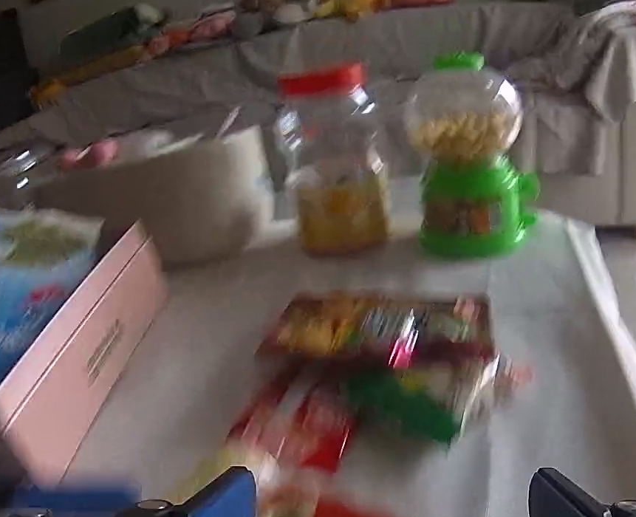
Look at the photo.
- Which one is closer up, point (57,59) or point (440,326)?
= point (440,326)
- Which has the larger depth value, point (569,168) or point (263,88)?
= point (263,88)
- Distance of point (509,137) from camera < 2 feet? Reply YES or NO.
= YES
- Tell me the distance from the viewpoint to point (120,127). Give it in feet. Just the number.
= 7.4
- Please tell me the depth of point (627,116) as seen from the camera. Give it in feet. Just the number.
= 4.3
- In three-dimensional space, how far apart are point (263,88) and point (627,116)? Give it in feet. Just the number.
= 4.3
